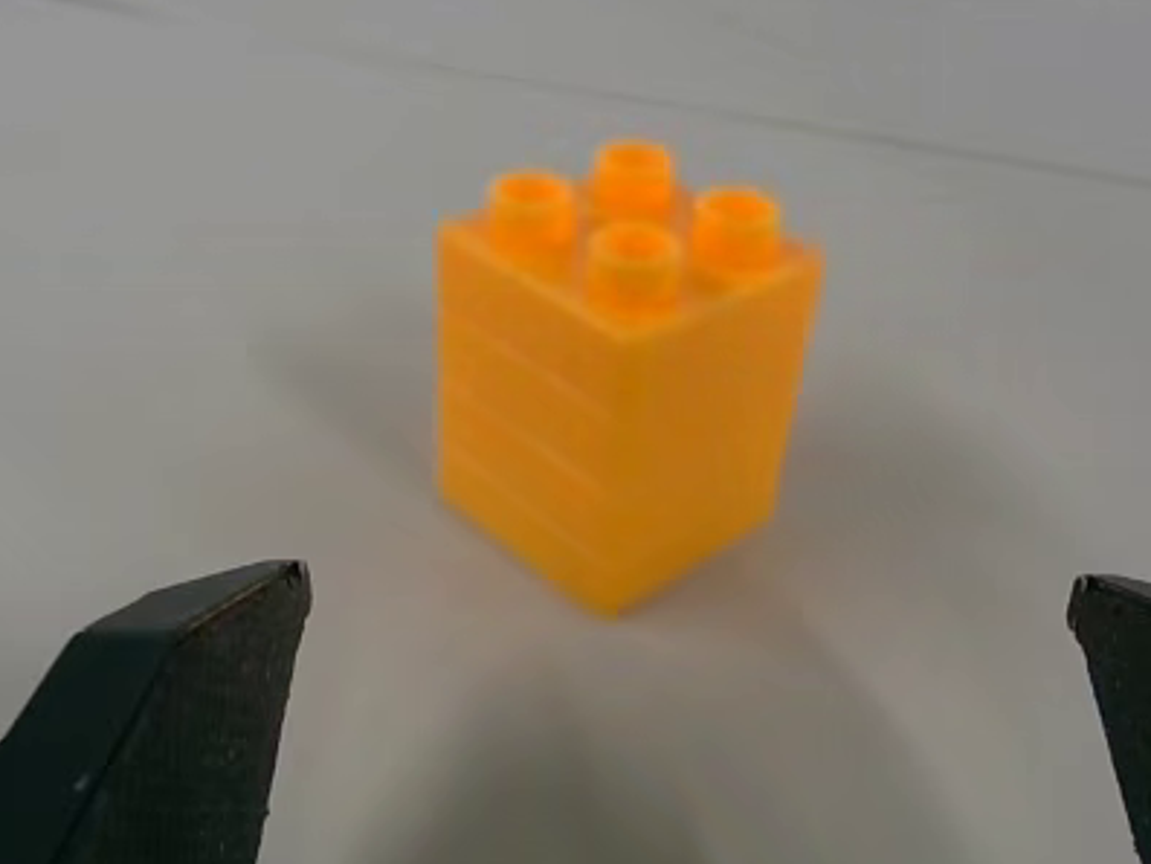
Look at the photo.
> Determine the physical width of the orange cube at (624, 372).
My estimate is 5 cm.
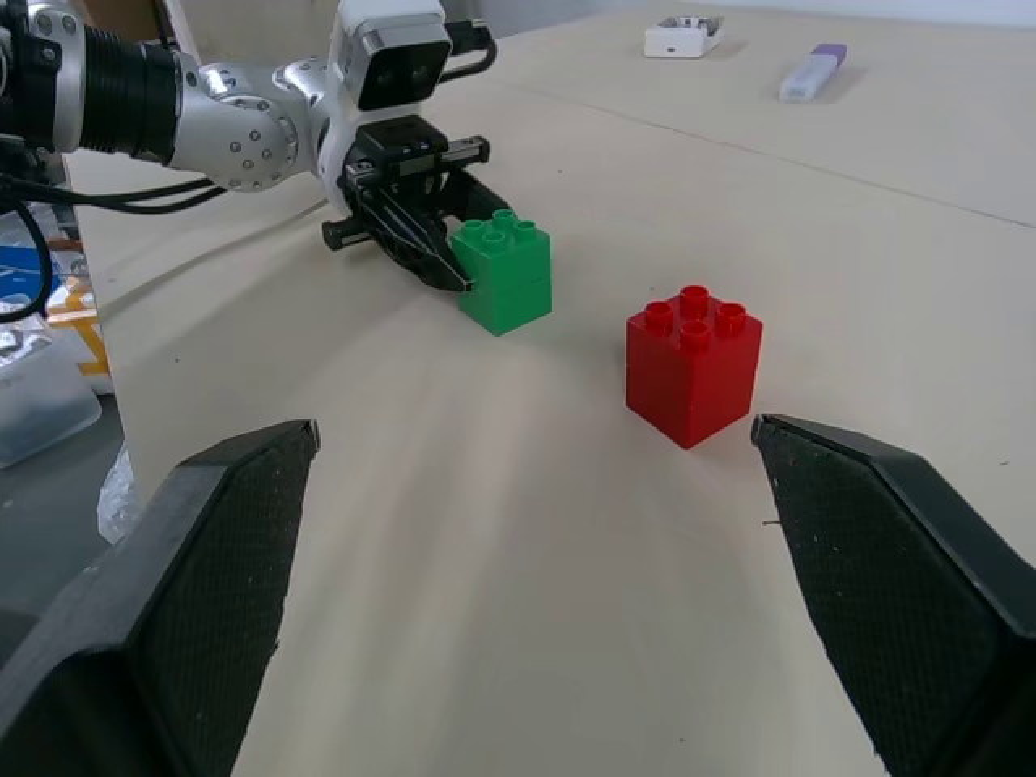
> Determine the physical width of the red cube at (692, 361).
My estimate is 4 cm.
